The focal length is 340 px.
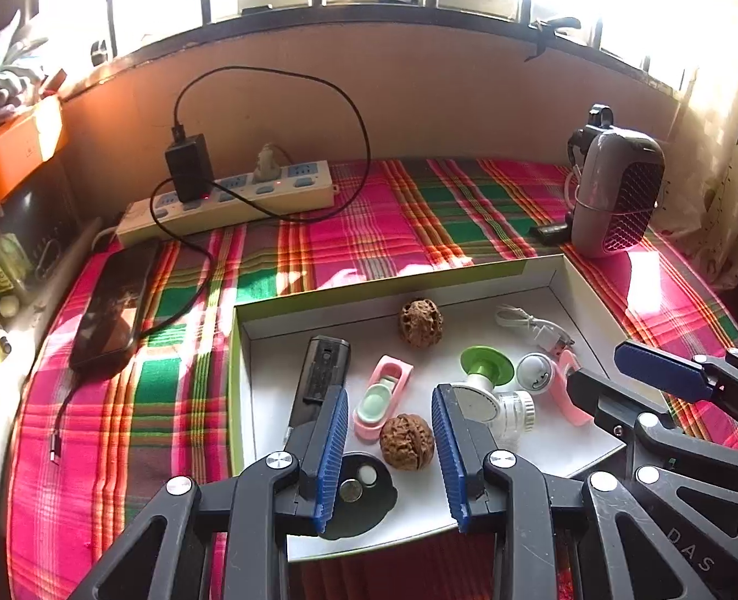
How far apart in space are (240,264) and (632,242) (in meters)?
0.388

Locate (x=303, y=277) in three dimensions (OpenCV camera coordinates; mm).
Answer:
(-52, -18, 263)

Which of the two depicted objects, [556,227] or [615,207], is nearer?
[615,207]

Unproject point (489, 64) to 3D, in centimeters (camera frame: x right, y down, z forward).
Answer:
(15.5, -31.6, 35.0)

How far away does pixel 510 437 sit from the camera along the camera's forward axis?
157mm

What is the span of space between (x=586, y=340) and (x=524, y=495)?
200 millimetres

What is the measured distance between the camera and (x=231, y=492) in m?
0.071

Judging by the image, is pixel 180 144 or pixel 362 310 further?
pixel 180 144

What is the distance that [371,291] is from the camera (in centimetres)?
21.3

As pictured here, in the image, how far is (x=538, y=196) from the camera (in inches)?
14.88

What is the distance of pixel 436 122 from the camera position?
41.1 centimetres

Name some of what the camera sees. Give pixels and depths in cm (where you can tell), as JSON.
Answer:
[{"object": "phone", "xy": [113, 309], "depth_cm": 23.1}, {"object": "black disc", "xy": [358, 495], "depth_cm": 13.2}, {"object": "power strip", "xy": [231, 204], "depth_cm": 31.6}, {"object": "white cable", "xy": [530, 324]}, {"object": "white shallow box", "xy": [559, 276], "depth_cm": 23.5}, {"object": "pink case", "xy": [382, 395], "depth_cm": 16.8}]

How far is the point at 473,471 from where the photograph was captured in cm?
7.1

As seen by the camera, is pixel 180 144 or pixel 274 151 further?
pixel 274 151

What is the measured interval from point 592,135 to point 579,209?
0.072 metres

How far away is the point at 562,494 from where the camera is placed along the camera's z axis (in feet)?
0.201

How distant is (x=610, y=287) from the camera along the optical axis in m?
0.259

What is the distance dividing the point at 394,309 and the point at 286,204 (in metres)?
0.176
